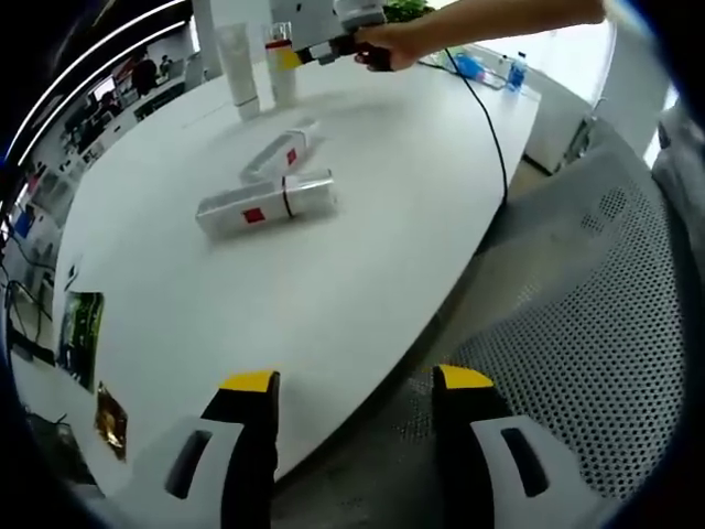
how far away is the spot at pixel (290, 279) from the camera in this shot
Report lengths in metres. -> 0.163 metres.
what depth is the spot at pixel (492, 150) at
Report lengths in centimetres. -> 27.2 centimetres.
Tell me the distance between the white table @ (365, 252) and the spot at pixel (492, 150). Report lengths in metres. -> 0.270 metres.
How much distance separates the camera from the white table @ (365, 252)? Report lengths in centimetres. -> 17.6 centimetres.
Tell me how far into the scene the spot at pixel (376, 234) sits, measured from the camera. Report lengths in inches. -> 7.3 inches.
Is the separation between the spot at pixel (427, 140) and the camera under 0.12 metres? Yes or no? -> No.
